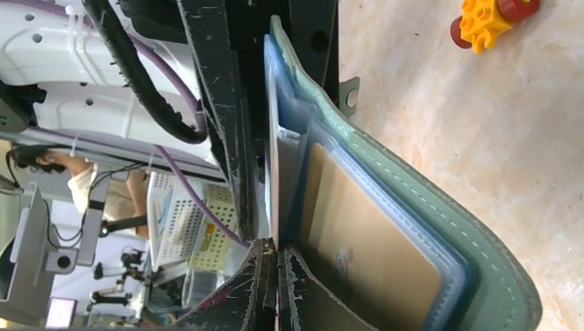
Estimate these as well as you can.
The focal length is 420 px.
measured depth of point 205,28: 16.6 centimetres.
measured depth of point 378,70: 50.8 centimetres.
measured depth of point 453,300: 8.4 centimetres.
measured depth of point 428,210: 9.2 centimetres.
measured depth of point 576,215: 24.3 centimetres.
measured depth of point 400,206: 9.5 centimetres.
